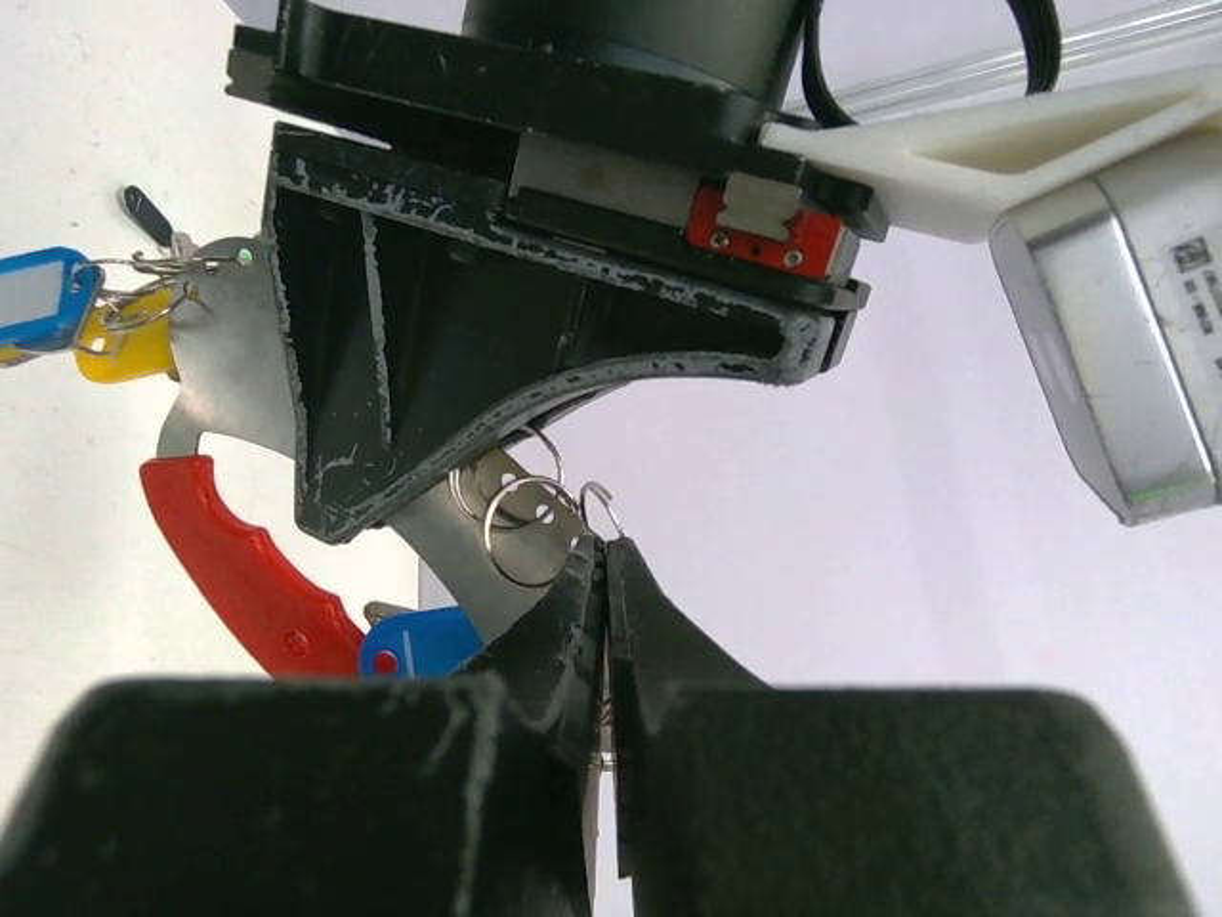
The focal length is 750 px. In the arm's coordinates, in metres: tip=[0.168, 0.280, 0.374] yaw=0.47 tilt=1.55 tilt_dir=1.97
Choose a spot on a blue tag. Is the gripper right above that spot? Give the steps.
Blue tag: at (48, 325)
Where the gripper would land: (505, 565)
Offset right in the picture: about -0.043 m
Offset up in the picture: about 0.062 m
Picture right, in the arm's axes = (cos(yaw), sin(yaw)) = (cos(0.47), sin(0.47)) = (0.892, 0.453)
Picture up, in the arm's axes = (-sin(yaw), cos(yaw)) = (-0.453, 0.892)
Move = offset right * picture right + offset up * picture up = -0.043 * (0.892, 0.453) + 0.062 * (-0.453, 0.892) = (-0.066, 0.036) m
Goal = tip + move = (0.168, 0.280) + (-0.066, 0.036) = (0.102, 0.316) m
Distance to move = sqrt((-0.066)^2 + 0.036^2) = 0.075 m
Lined up (within 0.02 m)? 0.075 >= 0.02, so no
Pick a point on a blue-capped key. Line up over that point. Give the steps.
Blue-capped key: at (417, 644)
Where the gripper would land: (505, 565)
Offset right in the picture: about 0.017 m (measured in the arm's xy plane; from this camera angle, the point appears left of the landing spot)
Offset up in the picture: about -0.008 m
Picture right, in the arm's axes = (cos(yaw), sin(yaw)) = (cos(0.47), sin(0.47)) = (0.892, 0.453)
Picture up, in the arm's axes = (-sin(yaw), cos(yaw)) = (-0.453, 0.892)
Move = offset right * picture right + offset up * picture up = 0.017 * (0.892, 0.453) + (-0.008) * (-0.453, 0.892) = (0.019, 0.001) m
Goal = tip + move = (0.168, 0.280) + (0.019, 0.001) = (0.187, 0.281) m
Distance to move = sqrt(0.019^2 + 0.001^2) = 0.019 m
Already lined up (within 0.02 m)? 0.019 < 0.02, so yes
